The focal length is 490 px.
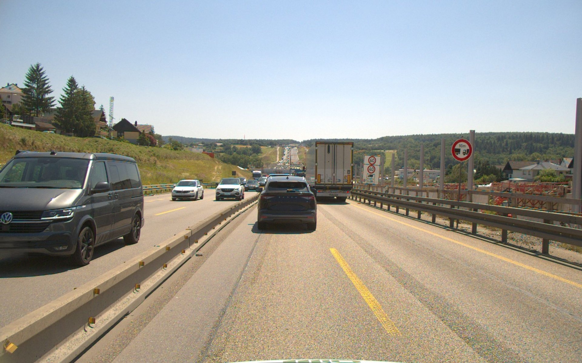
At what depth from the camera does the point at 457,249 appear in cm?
1123

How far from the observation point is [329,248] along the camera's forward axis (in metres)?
11.0

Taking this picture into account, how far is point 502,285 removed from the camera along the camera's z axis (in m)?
7.34

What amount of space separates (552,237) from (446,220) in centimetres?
902

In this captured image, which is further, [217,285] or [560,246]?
[560,246]

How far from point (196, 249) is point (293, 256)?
1995 millimetres

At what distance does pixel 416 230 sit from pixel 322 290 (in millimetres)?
9421

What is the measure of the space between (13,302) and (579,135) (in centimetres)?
1765

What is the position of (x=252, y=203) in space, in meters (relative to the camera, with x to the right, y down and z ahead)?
(-2.46, 1.31, 27.44)

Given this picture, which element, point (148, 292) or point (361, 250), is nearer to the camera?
point (148, 292)

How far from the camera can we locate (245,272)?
8.07 metres

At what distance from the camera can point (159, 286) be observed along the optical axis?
6.87 metres

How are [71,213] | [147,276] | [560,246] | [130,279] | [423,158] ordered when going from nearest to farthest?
[130,279]
[147,276]
[71,213]
[560,246]
[423,158]

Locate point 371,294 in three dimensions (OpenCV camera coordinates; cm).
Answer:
(102, 150, 663)

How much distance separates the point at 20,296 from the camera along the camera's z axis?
6.31 m

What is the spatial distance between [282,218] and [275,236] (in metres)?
0.81

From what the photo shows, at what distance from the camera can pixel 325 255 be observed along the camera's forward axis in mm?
10078

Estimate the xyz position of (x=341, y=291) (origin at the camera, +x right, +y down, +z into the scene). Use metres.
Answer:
(0.65, 1.52, 6.92)

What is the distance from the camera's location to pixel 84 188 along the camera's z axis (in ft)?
30.0

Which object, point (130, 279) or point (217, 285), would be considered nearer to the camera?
point (130, 279)

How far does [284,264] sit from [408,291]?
2.74 metres

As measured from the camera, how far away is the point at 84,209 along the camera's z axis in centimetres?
888

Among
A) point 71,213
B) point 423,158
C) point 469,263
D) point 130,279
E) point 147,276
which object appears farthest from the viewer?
point 423,158
